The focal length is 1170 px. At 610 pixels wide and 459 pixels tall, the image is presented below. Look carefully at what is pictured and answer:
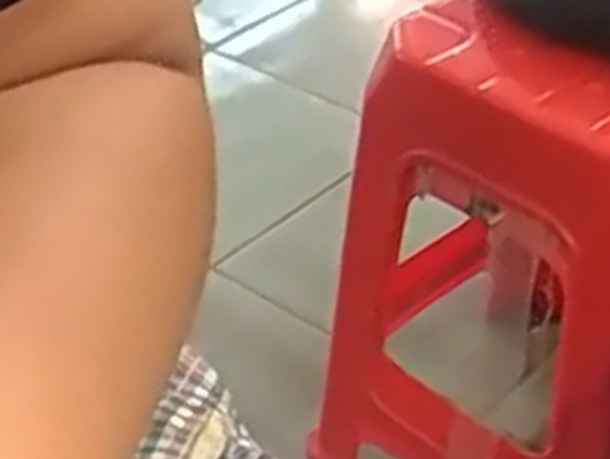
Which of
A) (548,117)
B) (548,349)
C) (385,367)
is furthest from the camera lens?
(385,367)

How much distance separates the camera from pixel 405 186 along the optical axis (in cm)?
94.7

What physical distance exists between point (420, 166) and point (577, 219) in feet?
0.508

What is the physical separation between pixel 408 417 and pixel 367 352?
0.230 feet

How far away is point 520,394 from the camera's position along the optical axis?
4.328 feet

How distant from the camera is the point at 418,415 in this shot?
1017 millimetres

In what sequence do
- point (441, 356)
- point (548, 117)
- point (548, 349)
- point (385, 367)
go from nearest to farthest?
point (548, 117)
point (548, 349)
point (385, 367)
point (441, 356)

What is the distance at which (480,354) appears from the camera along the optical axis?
138.3 cm

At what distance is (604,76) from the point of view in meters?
0.849

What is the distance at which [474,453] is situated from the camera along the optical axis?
3.204 feet

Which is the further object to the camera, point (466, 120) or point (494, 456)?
point (494, 456)

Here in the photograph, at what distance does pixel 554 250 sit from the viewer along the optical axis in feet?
2.738

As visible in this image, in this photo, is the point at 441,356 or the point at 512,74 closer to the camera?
the point at 512,74

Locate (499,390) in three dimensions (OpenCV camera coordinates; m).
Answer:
(0.232, 0.193, 1.381)

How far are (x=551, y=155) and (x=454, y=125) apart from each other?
9.1 cm

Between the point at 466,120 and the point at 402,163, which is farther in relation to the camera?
the point at 402,163

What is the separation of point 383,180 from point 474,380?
1.652ft

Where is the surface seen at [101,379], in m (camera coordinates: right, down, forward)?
(-0.038, 0.028, 0.223)

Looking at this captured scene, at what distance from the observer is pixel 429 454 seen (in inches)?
40.25

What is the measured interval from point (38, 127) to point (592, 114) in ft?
2.167

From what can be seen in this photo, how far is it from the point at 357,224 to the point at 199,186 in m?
0.720

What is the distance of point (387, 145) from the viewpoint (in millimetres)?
938

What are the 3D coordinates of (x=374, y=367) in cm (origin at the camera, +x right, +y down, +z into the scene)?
(6.2, 12.4, 104.7)
